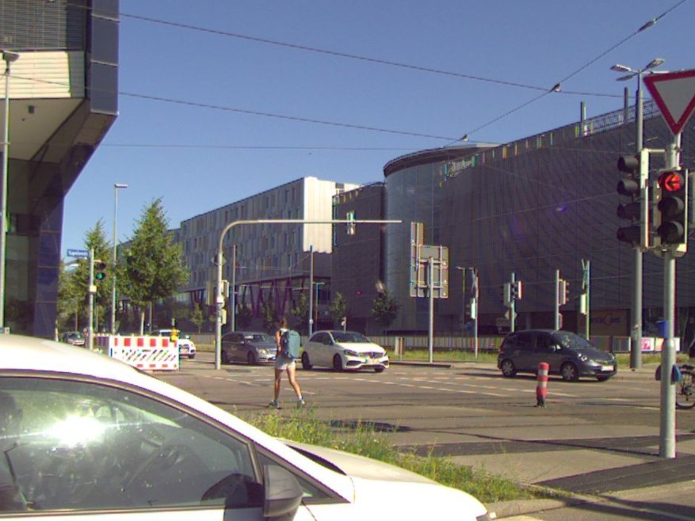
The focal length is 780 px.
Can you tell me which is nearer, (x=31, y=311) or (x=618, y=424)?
(x=618, y=424)

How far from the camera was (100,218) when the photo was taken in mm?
44419

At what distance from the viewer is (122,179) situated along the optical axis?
4022cm

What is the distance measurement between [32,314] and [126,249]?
5.67 meters

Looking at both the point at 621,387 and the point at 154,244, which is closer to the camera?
the point at 621,387

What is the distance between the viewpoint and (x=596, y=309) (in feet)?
265

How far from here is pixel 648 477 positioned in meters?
7.57

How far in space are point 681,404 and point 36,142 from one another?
25702mm

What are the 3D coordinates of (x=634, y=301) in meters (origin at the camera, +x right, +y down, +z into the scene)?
(12.12, 1.75, 34.23)

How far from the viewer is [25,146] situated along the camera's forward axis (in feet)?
104

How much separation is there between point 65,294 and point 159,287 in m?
20.3

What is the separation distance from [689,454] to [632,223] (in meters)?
2.58

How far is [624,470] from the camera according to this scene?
7827 millimetres

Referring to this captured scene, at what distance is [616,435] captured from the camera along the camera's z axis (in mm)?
10414

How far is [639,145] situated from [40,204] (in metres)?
26.2

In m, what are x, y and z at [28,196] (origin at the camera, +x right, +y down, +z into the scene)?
(-13.75, -2.62, 32.96)

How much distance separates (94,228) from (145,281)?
10732mm

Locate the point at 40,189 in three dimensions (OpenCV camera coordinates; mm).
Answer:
(-12191, -2693, 30414)

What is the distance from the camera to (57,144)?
3143 cm

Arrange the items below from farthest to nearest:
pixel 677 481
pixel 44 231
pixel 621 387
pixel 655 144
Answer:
pixel 44 231
pixel 621 387
pixel 655 144
pixel 677 481

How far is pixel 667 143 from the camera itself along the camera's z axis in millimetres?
9506

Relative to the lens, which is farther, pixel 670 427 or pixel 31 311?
pixel 31 311

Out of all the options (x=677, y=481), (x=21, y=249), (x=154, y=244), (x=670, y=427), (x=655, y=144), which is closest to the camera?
(x=677, y=481)
